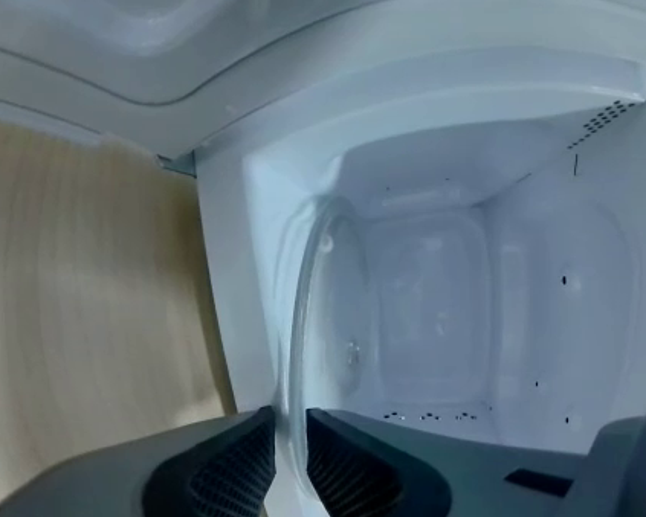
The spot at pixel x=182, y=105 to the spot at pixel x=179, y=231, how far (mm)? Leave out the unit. 62
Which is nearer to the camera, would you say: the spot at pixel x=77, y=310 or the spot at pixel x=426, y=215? spot at pixel x=77, y=310
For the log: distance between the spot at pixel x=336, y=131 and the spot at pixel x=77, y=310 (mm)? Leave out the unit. 121
